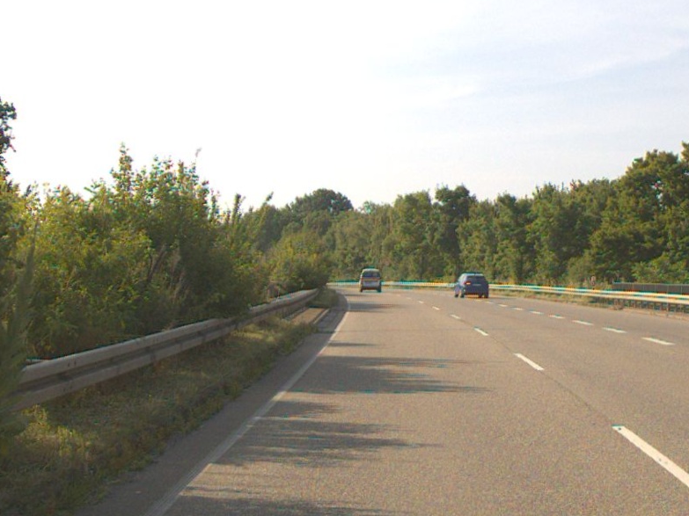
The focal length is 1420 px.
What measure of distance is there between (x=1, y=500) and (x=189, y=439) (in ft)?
15.7

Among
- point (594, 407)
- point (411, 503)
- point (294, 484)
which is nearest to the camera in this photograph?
point (411, 503)

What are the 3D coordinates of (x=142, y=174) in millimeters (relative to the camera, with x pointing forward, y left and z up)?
(21043, 2946, 1165)

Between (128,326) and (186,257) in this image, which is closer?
(128,326)

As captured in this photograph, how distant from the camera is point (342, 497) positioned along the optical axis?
380 inches

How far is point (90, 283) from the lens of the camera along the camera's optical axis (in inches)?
529

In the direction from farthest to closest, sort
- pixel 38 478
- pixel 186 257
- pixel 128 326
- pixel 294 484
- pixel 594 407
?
pixel 186 257
pixel 594 407
pixel 128 326
pixel 294 484
pixel 38 478

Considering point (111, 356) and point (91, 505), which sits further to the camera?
point (111, 356)

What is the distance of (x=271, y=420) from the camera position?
14.7m

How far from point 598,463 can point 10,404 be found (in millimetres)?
4664

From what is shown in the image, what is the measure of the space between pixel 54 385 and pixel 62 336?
3.97 feet

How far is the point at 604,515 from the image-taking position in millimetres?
8993

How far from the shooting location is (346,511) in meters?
9.17

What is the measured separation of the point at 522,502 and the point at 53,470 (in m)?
3.09

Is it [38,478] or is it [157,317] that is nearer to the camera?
[38,478]

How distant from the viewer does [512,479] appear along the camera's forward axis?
10.5 metres

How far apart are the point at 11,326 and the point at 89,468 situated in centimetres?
128

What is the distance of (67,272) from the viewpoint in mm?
13045

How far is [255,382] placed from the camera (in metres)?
19.0

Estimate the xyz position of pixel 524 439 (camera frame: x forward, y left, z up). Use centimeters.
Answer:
(1292, -164, -158)

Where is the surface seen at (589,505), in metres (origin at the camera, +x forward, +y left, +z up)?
(9.27, -1.61, -1.56)

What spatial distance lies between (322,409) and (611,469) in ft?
18.0

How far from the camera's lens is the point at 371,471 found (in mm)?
10856
